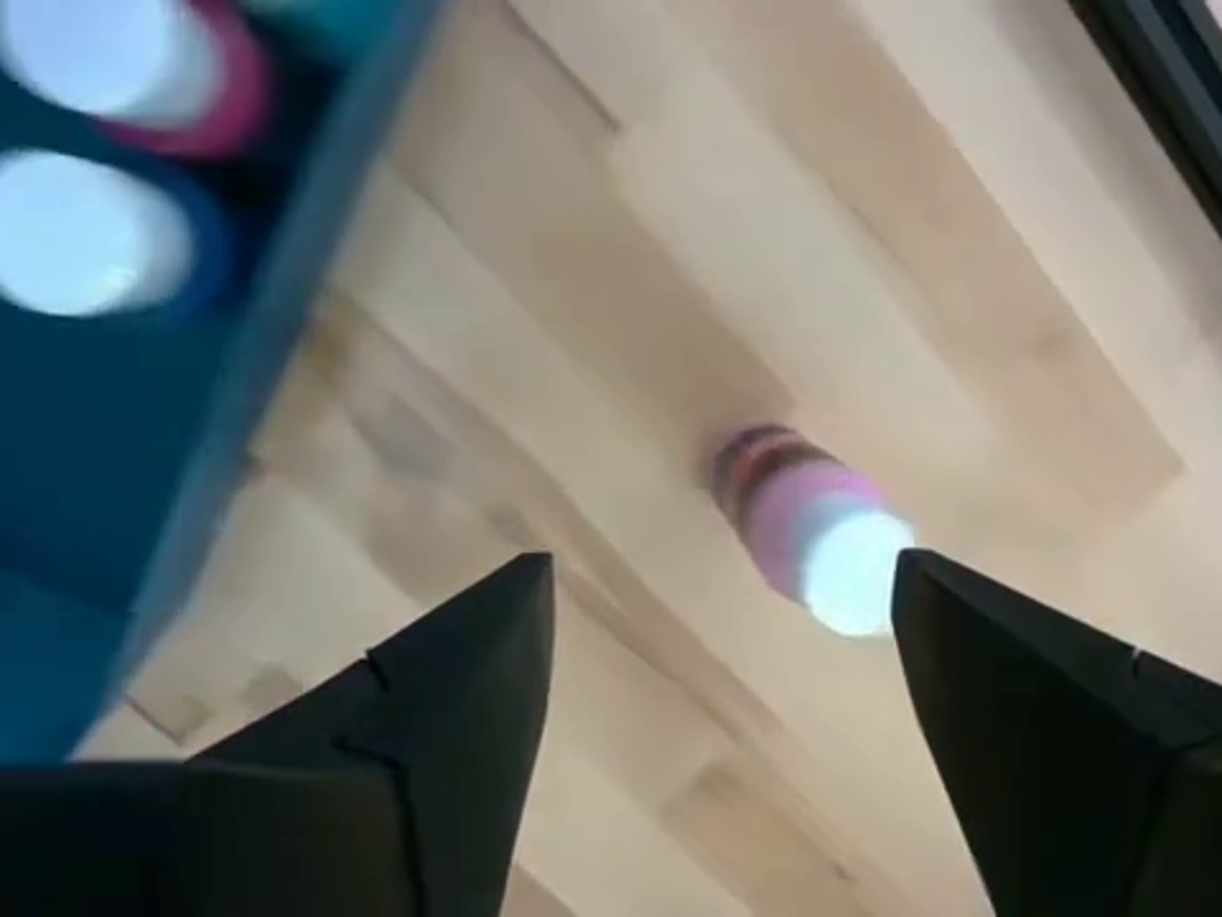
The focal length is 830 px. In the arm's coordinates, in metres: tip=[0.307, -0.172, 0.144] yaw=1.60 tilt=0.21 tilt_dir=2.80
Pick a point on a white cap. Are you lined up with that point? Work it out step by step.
White cap: pixel (72, 230)
Where the gripper would land: (661, 431)
Offset right in the image ≈ -0.107 m
Offset up in the image ≈ 0.050 m
Image right, in the arm's axes = (cos(yaw), sin(yaw)) = (cos(1.60), sin(1.60)) = (-0.029, 1.000)
Image up, in the arm's axes = (-sin(yaw), cos(yaw)) = (-1.000, -0.029)
Move = offset right · image right + offset up · image up = -0.107 · (-0.029, 1.000) + 0.050 · (-1.000, -0.029) = (-0.047, -0.108) m
Goal = tip + move = (0.307, -0.172) + (-0.047, -0.108) = (0.260, -0.280) m
Distance to move = √((-0.047)² + (-0.108)²) = 0.118 m
Lined up (within 0.02 m)? 0.118 ≥ 0.02, so no
